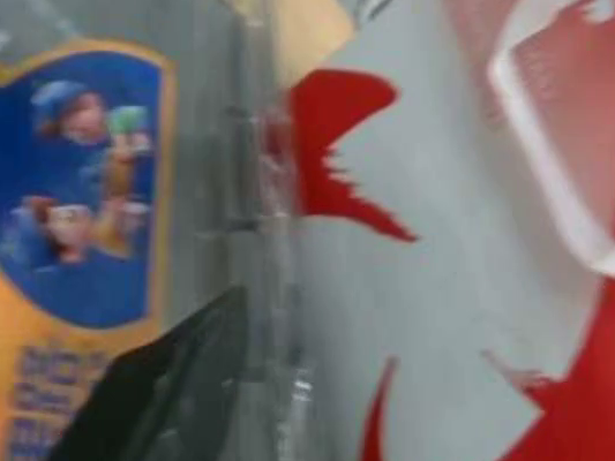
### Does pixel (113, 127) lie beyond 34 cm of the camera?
no

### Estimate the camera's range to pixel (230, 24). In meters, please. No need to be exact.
0.39 m

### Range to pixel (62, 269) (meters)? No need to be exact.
0.20 m

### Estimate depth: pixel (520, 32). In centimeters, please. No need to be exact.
22 cm

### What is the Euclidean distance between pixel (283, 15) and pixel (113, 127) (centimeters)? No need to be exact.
27 cm

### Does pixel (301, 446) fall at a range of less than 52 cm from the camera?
yes

